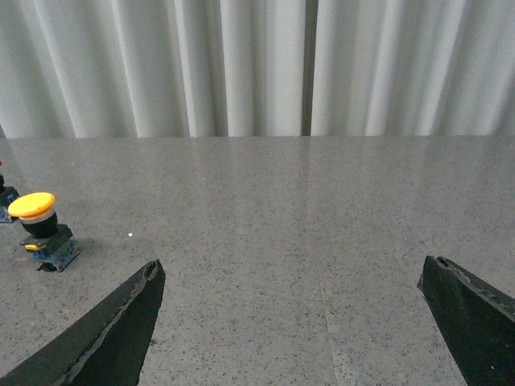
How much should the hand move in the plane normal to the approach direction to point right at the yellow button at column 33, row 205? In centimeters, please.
Left 21.9 centimeters and down 8.6 centimeters
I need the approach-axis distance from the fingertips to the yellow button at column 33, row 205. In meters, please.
~0.177 meters
